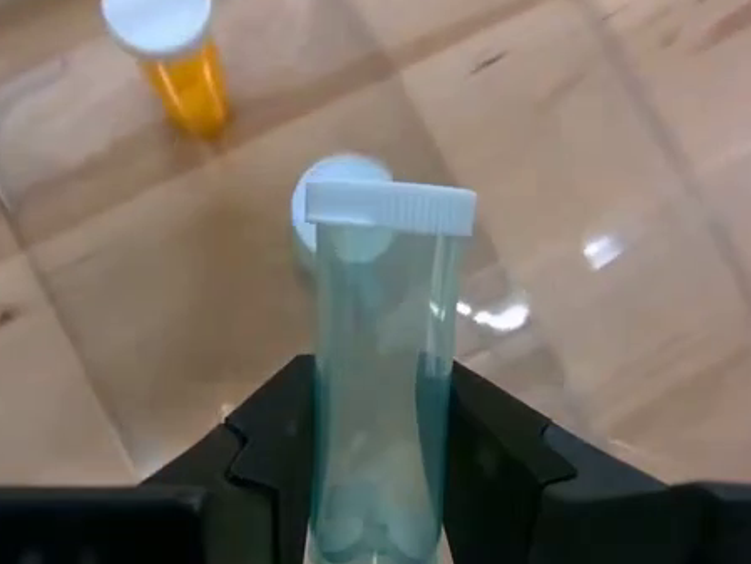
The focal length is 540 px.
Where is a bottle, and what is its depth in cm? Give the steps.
Location: (383, 297)
Opposite edges: (315, 379), (449, 379)
Apparent size = 449 - 315 = 134 px
Actual size: about 2.2 cm
Depth = focal length * actual size / apparent size = 540 * 2.2 / 134 = 8.9 cm
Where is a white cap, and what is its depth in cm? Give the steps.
Location: (158, 12)
Opposite edges: (106, 20), (208, 20)
Apparent size = 208 - 106 = 102 px
Actual size: about 2.3 cm
Depth = focal length * actual size / apparent size = 540 * 2.3 / 102 = 12.2 cm
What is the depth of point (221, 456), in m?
0.065
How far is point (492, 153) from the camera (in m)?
0.204
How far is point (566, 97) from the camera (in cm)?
20.8
